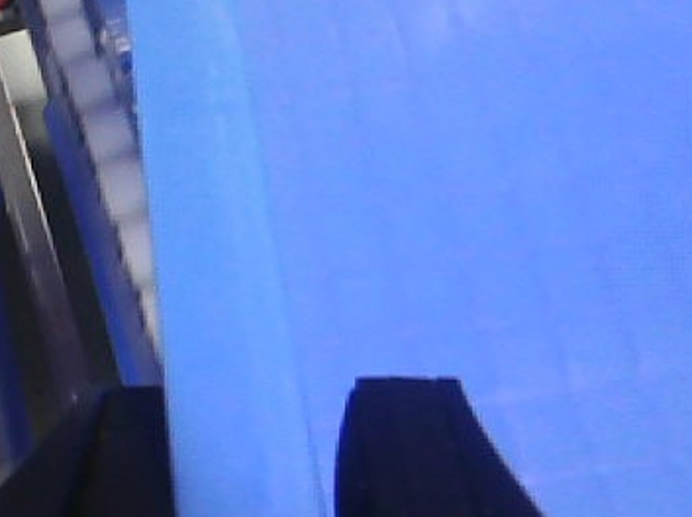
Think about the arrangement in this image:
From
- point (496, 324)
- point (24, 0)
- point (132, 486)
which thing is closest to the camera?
point (132, 486)

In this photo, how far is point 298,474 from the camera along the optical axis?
0.104m

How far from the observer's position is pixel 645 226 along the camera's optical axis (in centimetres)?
28.8

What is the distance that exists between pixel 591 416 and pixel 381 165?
9.0 cm

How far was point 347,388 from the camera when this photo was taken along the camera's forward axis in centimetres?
30.3

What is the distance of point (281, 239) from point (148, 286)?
0.238 ft

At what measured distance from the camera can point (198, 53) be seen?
12.5 centimetres

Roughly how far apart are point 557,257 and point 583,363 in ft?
0.097

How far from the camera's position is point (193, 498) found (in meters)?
0.098

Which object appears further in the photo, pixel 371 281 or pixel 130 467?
pixel 371 281

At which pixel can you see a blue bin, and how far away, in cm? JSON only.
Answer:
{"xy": [534, 130], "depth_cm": 29.9}

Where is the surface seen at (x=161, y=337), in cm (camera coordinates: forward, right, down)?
(11.1, -2.1, 0.9)

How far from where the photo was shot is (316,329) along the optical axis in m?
0.299

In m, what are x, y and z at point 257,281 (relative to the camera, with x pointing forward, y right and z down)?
(0.110, -0.010, 0.003)

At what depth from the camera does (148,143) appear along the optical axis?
12.6cm

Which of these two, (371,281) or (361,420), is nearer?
(361,420)

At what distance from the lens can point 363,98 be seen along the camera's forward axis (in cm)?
30.0
